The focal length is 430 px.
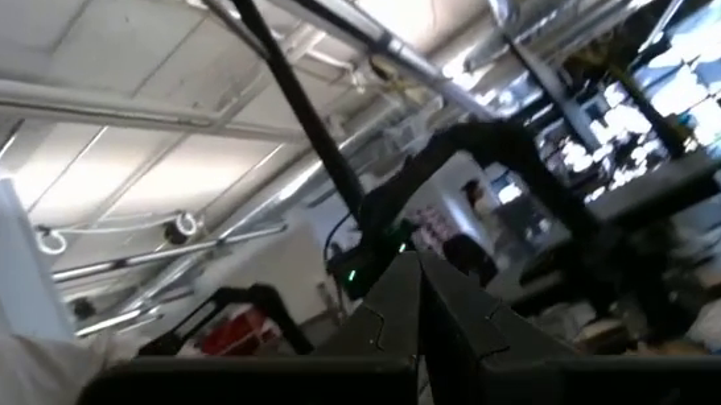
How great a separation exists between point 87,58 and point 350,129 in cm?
277.6

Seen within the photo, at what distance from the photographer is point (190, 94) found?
132.05 inches

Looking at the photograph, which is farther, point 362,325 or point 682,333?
point 682,333

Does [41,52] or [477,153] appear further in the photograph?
[41,52]

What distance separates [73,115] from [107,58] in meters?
0.406

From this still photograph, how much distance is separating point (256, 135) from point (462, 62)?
2.222 meters

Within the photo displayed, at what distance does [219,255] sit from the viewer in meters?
5.407

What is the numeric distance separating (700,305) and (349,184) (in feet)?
1.960

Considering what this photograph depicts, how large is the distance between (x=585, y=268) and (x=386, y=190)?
669 millimetres

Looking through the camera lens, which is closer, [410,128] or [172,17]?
[172,17]

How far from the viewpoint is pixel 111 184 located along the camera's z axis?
3916 millimetres

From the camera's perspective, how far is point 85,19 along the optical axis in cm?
238.8

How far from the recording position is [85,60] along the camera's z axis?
8.583 feet

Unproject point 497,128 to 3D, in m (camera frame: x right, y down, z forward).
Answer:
(0.229, -0.124, 0.701)

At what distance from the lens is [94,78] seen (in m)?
2.763

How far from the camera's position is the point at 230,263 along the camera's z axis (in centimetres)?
534.6

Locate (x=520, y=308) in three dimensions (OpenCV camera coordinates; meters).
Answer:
(0.419, 0.275, 1.096)

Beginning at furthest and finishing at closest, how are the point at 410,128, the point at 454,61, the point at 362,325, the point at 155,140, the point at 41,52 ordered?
1. the point at 410,128
2. the point at 454,61
3. the point at 155,140
4. the point at 41,52
5. the point at 362,325

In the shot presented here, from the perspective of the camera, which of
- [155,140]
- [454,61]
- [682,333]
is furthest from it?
[454,61]

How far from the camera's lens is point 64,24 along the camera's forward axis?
235.0 centimetres

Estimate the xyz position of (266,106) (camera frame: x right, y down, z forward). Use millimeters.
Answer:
(-865, -891, 3970)

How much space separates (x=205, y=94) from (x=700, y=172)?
3.335 metres

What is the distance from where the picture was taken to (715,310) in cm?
53.3
